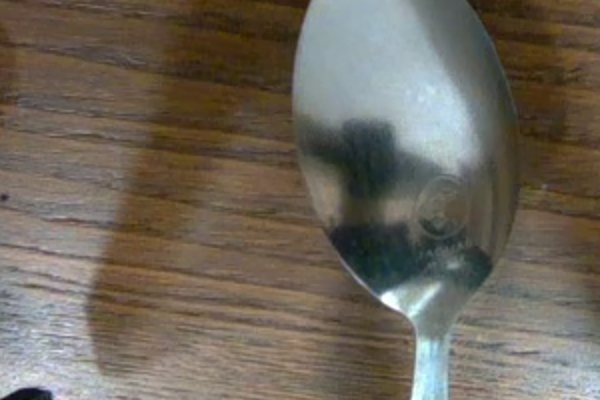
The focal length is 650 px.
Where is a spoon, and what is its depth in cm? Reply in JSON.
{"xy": [403, 99], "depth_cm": 7.4}
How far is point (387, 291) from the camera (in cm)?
8.2
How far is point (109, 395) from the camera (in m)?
0.11
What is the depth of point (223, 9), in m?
0.08
